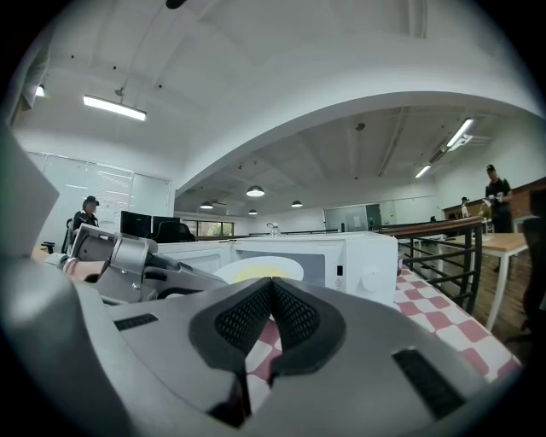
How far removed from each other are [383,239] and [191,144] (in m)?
3.895

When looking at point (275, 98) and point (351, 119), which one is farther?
point (351, 119)

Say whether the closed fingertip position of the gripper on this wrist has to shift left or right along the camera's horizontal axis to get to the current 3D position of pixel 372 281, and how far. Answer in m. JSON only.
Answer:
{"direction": "right", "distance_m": 0.186}

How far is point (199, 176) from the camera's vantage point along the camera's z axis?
7.411ft

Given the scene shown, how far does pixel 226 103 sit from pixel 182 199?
4.368 m

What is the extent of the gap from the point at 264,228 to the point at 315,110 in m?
5.232

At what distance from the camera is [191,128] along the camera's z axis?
2.650m

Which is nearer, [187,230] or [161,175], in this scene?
[187,230]

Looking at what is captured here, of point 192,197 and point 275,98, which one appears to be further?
point 192,197

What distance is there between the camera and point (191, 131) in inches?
107.18

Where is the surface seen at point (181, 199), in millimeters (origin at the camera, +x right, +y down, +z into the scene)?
(-3938, -756, 4765)

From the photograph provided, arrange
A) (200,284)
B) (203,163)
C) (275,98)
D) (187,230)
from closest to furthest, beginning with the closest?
(200,284) → (187,230) → (275,98) → (203,163)

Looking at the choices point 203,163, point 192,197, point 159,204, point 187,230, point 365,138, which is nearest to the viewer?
point 187,230

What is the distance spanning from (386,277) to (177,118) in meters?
4.116

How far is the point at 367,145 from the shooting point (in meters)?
3.119

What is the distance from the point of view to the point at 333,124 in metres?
2.548

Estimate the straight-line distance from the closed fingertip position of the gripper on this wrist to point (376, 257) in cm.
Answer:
21.3

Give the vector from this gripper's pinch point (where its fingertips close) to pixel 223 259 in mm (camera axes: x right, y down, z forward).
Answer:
(-147, 79, 264)

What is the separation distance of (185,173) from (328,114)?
10.159ft

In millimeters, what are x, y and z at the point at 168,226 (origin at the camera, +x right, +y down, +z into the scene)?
(-985, 90, 1006)

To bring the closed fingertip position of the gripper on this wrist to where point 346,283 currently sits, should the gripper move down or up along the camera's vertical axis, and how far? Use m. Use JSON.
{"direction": "down", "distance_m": 0.075}

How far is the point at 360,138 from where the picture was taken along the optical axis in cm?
290.1

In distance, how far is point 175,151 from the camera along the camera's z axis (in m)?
2.719

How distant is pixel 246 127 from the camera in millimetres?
1552

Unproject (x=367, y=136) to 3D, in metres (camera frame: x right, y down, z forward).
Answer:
(2.585, -2.243, 2.753)

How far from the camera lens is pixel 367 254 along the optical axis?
0.660ft

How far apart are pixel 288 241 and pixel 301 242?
33 mm
